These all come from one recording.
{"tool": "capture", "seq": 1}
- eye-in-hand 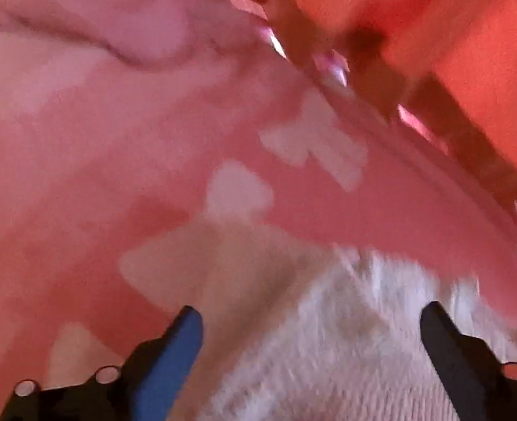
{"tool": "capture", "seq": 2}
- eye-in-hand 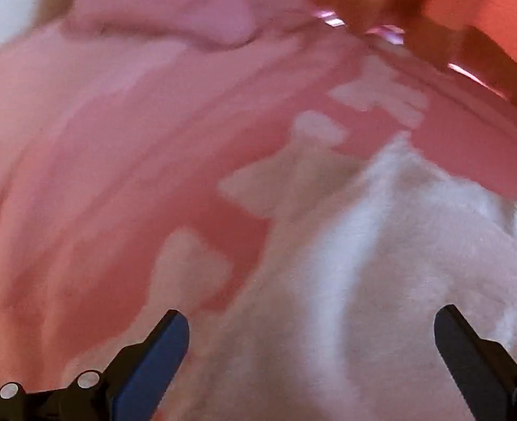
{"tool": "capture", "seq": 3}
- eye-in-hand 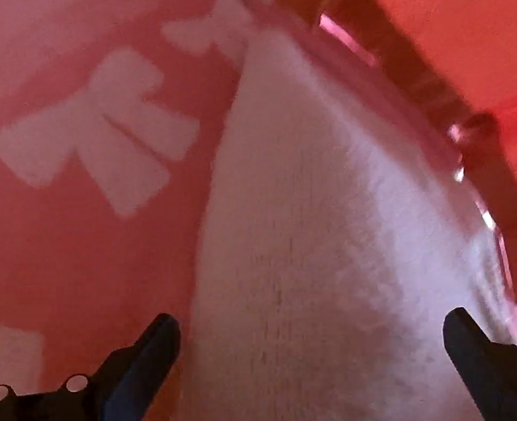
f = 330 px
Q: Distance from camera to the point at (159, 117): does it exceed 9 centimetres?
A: yes
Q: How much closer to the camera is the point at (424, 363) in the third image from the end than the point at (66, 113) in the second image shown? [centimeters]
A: 5.4 centimetres
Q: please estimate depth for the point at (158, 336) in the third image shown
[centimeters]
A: 9.8 centimetres
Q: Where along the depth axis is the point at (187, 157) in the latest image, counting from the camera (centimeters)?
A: 17.2 centimetres
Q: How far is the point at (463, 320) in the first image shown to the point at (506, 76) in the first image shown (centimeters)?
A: 23.8 centimetres
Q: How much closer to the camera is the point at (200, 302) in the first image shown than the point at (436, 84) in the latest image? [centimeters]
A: 15.8 centimetres
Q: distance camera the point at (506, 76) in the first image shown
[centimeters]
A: 23.4 centimetres
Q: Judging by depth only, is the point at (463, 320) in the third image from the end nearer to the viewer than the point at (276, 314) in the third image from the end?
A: no
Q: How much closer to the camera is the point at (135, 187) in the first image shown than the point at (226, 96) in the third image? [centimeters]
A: 3.5 centimetres
